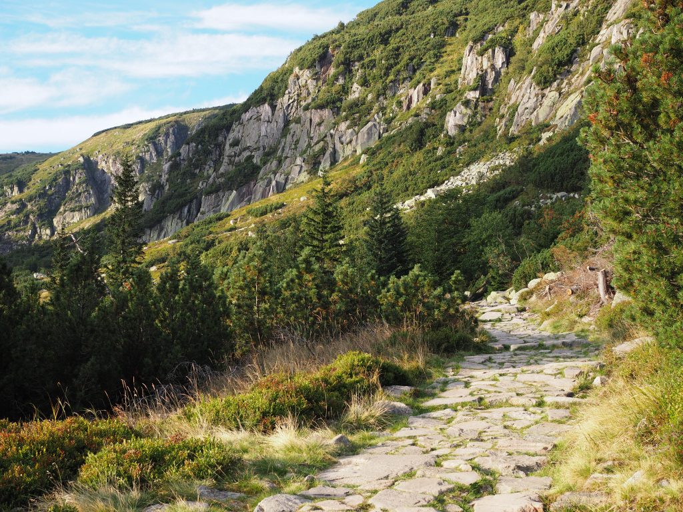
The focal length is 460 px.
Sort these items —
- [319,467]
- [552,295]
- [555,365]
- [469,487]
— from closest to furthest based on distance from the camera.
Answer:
[469,487]
[319,467]
[555,365]
[552,295]

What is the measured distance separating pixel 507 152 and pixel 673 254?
49.2 metres

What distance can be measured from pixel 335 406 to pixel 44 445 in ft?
9.54

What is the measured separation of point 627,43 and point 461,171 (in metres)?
51.4

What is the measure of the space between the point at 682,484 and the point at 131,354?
302 inches

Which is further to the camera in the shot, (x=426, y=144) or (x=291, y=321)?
(x=426, y=144)

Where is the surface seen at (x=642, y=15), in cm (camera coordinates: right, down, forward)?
(354, -284, 537)

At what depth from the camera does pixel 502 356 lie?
8719mm

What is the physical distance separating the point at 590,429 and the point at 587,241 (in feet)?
41.3

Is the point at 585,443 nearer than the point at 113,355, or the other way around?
the point at 585,443

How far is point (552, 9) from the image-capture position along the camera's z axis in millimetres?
61094

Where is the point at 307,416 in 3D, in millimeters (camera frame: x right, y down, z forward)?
(-384, 1794, 5105)

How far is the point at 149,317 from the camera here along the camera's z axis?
26.9 ft

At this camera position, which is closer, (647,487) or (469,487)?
(647,487)

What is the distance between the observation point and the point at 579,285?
1272 cm

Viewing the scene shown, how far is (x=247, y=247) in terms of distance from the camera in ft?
200

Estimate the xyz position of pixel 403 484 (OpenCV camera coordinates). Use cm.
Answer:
(46, 171, 343)

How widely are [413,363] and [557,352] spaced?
3085 mm

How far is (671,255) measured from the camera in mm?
4547

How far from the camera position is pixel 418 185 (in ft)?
194

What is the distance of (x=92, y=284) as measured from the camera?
8.69 meters

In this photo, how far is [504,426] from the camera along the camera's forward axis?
474cm

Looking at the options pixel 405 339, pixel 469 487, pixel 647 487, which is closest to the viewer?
pixel 647 487
